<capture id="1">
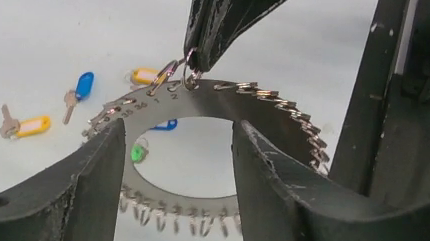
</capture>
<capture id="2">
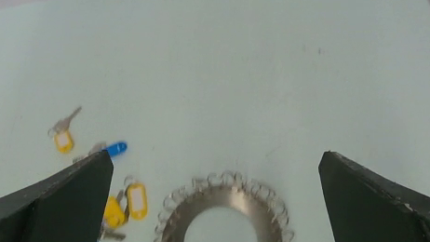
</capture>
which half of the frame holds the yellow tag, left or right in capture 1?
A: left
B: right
A
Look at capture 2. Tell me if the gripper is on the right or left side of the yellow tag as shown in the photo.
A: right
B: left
A
